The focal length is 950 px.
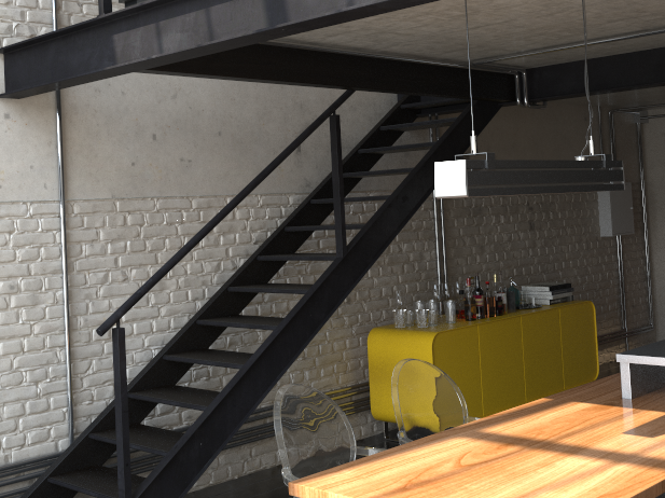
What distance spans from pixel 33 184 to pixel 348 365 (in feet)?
8.87

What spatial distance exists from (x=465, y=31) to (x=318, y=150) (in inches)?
73.5

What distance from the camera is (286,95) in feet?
20.5

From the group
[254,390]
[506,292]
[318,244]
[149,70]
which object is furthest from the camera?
[506,292]

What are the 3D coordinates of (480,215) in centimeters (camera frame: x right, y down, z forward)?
(121, -28, 790)

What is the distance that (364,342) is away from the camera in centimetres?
681

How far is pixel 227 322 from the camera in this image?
5.23 meters

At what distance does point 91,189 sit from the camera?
16.9 ft

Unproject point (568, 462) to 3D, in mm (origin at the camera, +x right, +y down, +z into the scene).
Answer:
(775, 700, 3261)

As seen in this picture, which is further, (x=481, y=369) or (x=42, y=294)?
(x=481, y=369)

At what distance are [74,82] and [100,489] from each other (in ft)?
6.20

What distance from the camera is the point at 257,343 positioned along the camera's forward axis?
238 inches

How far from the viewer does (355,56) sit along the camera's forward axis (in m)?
5.20

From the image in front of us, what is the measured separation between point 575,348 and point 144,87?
4.11m

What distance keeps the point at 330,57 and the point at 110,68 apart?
142 cm

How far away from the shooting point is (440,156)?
596 cm

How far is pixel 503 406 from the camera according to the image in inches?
272

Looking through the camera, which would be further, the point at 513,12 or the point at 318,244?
the point at 318,244

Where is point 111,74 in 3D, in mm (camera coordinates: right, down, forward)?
(-987, -776, 4174)

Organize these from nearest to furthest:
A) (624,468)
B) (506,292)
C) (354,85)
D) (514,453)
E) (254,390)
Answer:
(624,468)
(514,453)
(254,390)
(354,85)
(506,292)

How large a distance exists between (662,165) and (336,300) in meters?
5.99

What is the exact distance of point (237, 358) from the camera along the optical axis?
501cm
